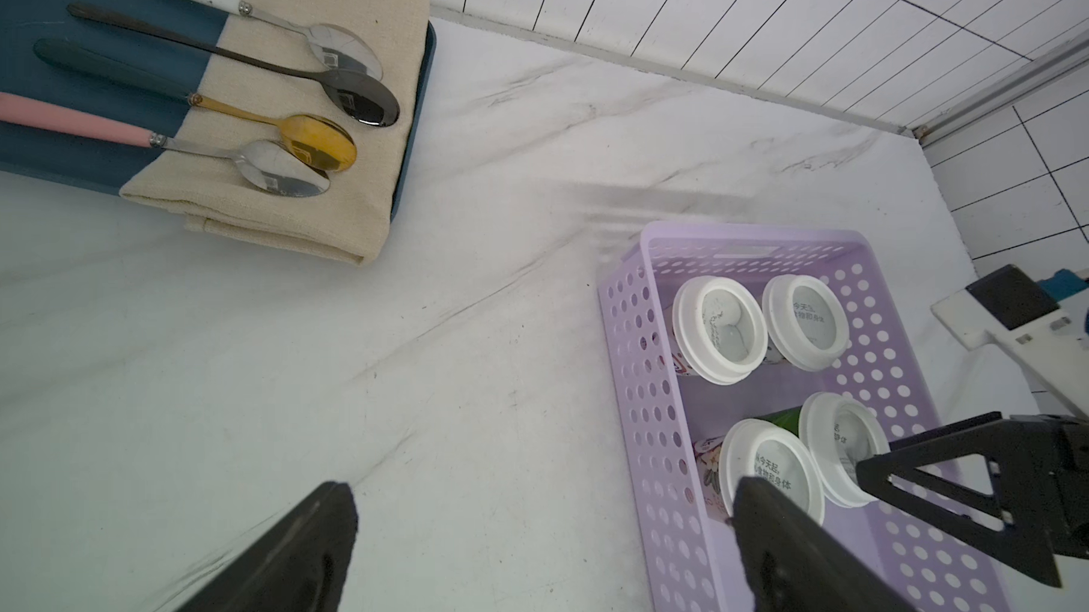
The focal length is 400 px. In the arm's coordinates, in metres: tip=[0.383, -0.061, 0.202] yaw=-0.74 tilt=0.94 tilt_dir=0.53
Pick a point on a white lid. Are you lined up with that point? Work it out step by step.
White lid: pixel (718, 320)
Where the gripper would land if it went straight down: (419, 468)
Error right in the image ≈ 0.195 m
Error up in the image ≈ 0.092 m
Image right, in the arm's axes = (cos(yaw), sin(yaw)) = (cos(-0.74), sin(-0.74)) = (0.738, -0.674)
Image up, in the arm's axes = (-sin(yaw), cos(yaw)) = (0.674, 0.738)
Move = error right × image right + error up × image up = 0.195 × (0.738, -0.674) + 0.092 × (0.674, 0.738) = (0.206, -0.064) m
Target = tip + move = (0.383, -0.061) + (0.206, -0.064) = (0.589, -0.125) m
Distance to move = √(0.206² + (-0.064)²) = 0.216 m
Lined up (within 0.02 m)? 0.216 ≥ 0.02, so no
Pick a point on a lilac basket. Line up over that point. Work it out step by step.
Lilac basket: pixel (942, 575)
Where the gripper would land if it went straight down: (419, 468)
Error right in the image ≈ 0.393 m
Error up in the image ≈ -0.076 m
Image right, in the arm's axes = (cos(yaw), sin(yaw)) = (cos(-0.74), sin(-0.74)) = (0.738, -0.674)
Image up, in the arm's axes = (-sin(yaw), cos(yaw)) = (0.674, 0.738)
Move = error right × image right + error up × image up = 0.393 × (0.738, -0.674) + (-0.076) × (0.674, 0.738) = (0.239, -0.321) m
Target = tip + move = (0.383, -0.061) + (0.239, -0.321) = (0.622, -0.382) m
Distance to move = √(0.239² + (-0.321)²) = 0.400 m
Lined up before moving (within 0.02 m)? 0.400 ≥ 0.02, so no
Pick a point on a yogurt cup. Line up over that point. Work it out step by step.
Yogurt cup: pixel (762, 450)
Where the gripper would land if it went straight down: (419, 468)
Error right in the image ≈ 0.205 m
Error up in the image ≈ 0.008 m
Image right, in the arm's axes = (cos(yaw), sin(yaw)) = (cos(-0.74), sin(-0.74)) = (0.738, -0.674)
Image up, in the arm's axes = (-sin(yaw), cos(yaw)) = (0.674, 0.738)
Move = error right × image right + error up × image up = 0.205 × (0.738, -0.674) + 0.008 × (0.674, 0.738) = (0.157, -0.132) m
Target = tip + move = (0.383, -0.061) + (0.157, -0.132) = (0.540, -0.193) m
Distance to move = √(0.157² + (-0.132)²) = 0.205 m
Lined up before moving (within 0.02 m)? 0.205 ≥ 0.02, so no
